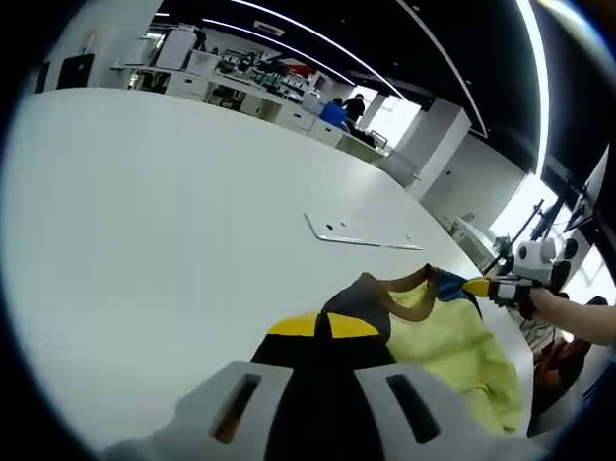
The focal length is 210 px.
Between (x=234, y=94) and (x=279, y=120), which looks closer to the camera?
(x=279, y=120)

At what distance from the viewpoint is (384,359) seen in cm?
6.9

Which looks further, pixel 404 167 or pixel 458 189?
pixel 458 189

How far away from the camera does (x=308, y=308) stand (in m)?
0.173

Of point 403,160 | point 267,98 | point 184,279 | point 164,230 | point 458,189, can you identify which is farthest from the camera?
point 458,189

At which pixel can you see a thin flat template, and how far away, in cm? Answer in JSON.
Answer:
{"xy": [355, 231], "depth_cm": 32.3}

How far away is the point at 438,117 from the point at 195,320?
4.660m

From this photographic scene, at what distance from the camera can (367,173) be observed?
2.416ft

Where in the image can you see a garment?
(444, 340)

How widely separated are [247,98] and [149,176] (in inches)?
176.66

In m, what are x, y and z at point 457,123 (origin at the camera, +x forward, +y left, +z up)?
(2.913, -2.934, 2.120)

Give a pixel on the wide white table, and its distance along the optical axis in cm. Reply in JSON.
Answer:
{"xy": [142, 212], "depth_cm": 15.6}

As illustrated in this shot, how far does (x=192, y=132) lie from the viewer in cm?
33.6

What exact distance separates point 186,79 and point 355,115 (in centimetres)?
367.8

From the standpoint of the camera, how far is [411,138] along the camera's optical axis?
145.37 inches

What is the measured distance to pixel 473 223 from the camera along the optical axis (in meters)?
3.472

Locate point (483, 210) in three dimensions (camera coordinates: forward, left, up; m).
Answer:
(3.290, -3.766, 0.420)

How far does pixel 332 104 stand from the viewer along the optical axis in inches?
81.99

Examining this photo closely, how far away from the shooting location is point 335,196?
15.71 inches

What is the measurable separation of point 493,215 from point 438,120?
7.645 ft
